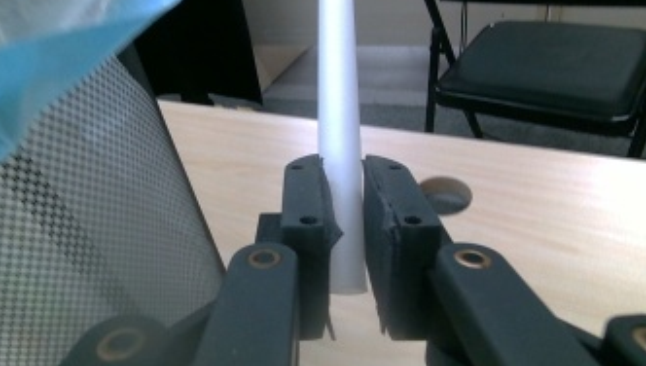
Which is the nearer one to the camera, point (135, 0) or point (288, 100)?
point (135, 0)

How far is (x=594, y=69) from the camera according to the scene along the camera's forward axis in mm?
901

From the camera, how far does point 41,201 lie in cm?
15.1

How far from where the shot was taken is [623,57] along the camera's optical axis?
91.3cm

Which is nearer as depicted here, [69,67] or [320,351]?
[69,67]

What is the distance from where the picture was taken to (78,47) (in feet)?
0.416

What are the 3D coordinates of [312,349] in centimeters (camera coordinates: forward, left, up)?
(28.8, 0.8, -11.1)

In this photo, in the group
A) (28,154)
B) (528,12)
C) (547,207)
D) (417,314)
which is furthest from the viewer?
(528,12)

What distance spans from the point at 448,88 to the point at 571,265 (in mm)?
743

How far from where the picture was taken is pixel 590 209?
1.094 feet

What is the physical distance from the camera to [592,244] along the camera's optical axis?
31.0cm

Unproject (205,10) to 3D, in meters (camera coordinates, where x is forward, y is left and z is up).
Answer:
(1.441, 0.414, 0.605)

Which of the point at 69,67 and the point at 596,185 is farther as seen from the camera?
the point at 596,185

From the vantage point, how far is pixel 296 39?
1827mm

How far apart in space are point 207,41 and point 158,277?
4.814 feet

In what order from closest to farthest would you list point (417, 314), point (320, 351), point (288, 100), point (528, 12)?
point (417, 314) → point (320, 351) → point (528, 12) → point (288, 100)

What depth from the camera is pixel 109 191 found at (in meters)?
0.180

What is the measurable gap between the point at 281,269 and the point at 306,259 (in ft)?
0.034

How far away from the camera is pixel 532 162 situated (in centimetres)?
38.4

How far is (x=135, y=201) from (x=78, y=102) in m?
0.054

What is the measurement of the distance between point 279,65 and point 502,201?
204.7cm

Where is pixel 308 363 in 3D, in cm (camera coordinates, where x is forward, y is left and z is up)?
(28.0, 1.0, -11.7)
